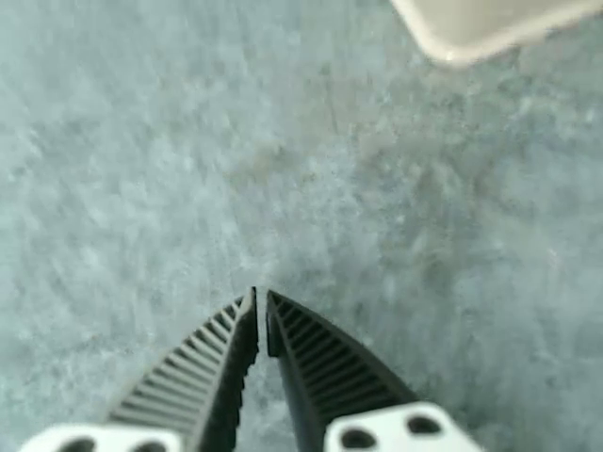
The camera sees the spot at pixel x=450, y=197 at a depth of 152 mm.
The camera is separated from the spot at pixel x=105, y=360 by 156 mm.
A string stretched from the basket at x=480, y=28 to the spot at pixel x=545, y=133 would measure 45 mm.
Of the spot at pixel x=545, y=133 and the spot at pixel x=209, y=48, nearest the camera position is the spot at pixel x=545, y=133.
